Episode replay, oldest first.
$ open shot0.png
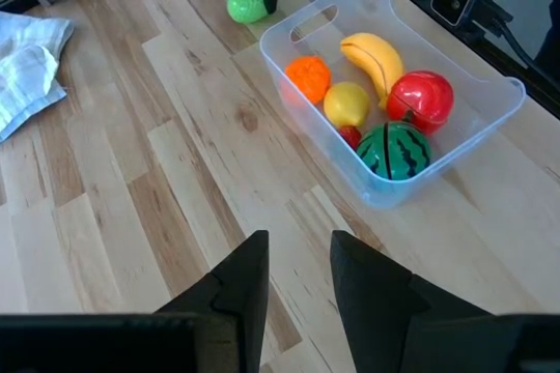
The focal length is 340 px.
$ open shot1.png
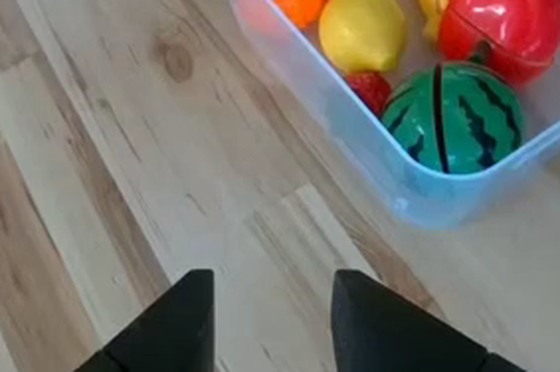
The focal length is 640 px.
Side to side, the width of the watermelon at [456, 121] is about 2 in.
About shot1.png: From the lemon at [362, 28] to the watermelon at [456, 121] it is 3 in.
